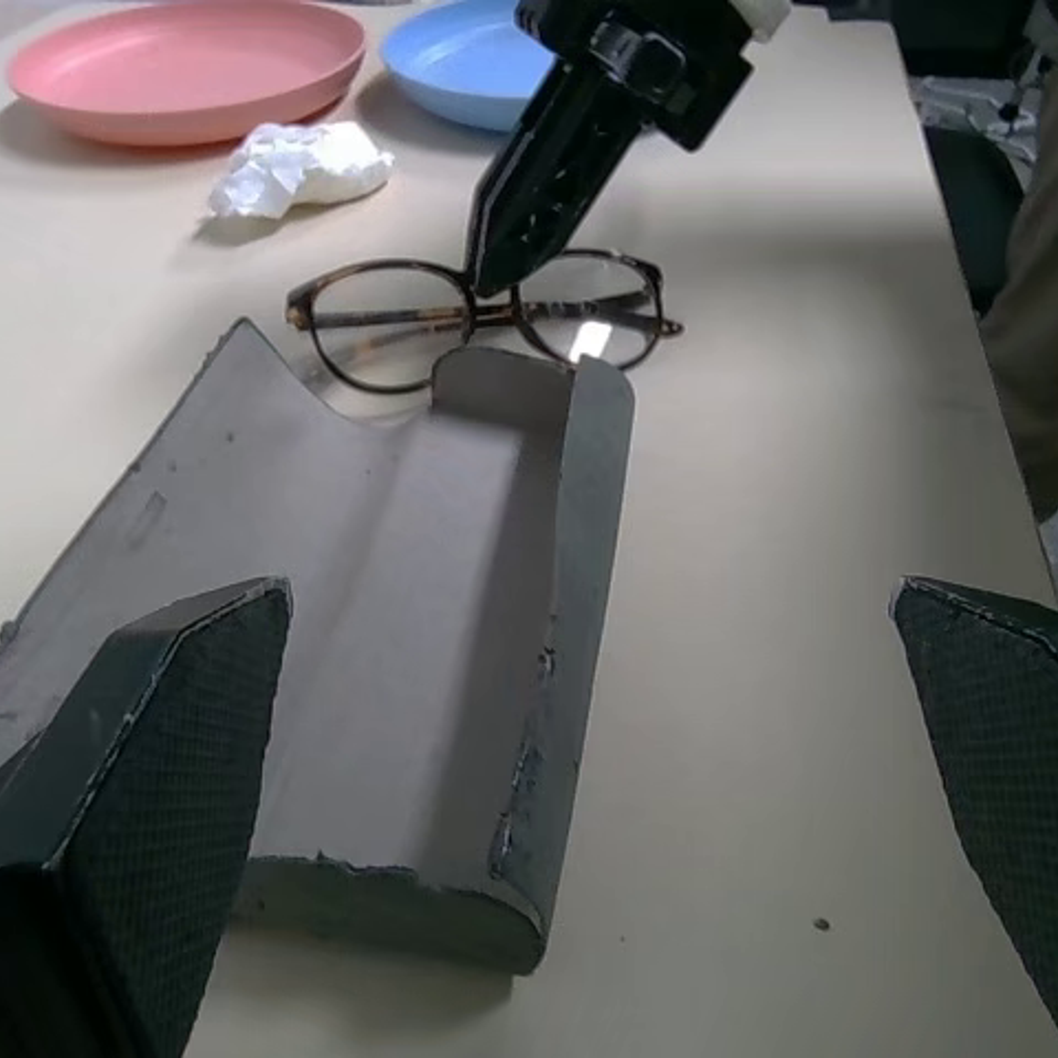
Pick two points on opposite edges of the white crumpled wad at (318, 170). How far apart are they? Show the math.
Actual size ≈ 7.6 cm
Endpoints: (229, 173), (394, 168)
Size in pixels = √((394 - 229)² + (173 - 168)²) = 165 px
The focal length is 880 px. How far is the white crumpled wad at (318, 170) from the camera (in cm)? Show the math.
Distance from the camera = focal length × actual size / size in pixels = 880 × 7.6 / 165 = 40.5 cm
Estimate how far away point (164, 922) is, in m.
0.07
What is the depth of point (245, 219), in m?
0.39
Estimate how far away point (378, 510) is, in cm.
24.7
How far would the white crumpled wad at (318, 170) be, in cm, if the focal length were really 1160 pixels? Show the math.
Distance from the camera = focal length × actual size / size in pixels = 1160 × 7.6 / 165 = 53.4 cm
